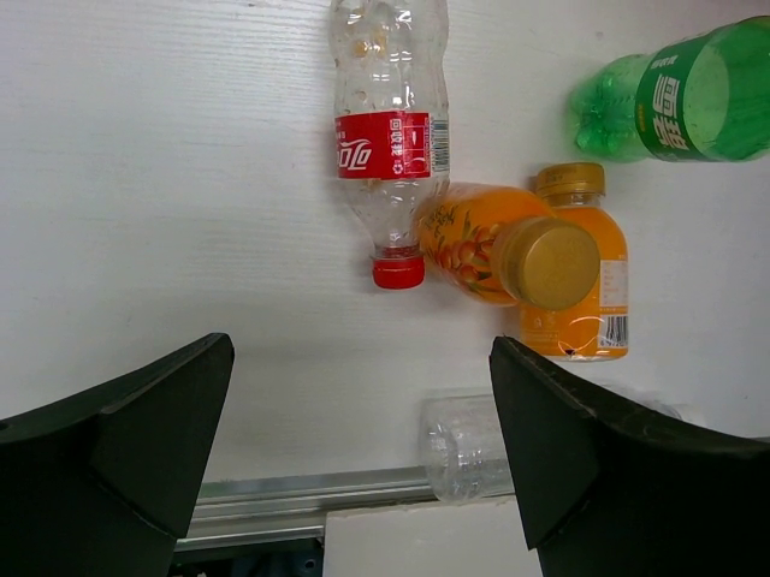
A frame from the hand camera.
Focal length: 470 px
Which is the shorter reach from the fingertips, the red label or the green bottle?
the red label
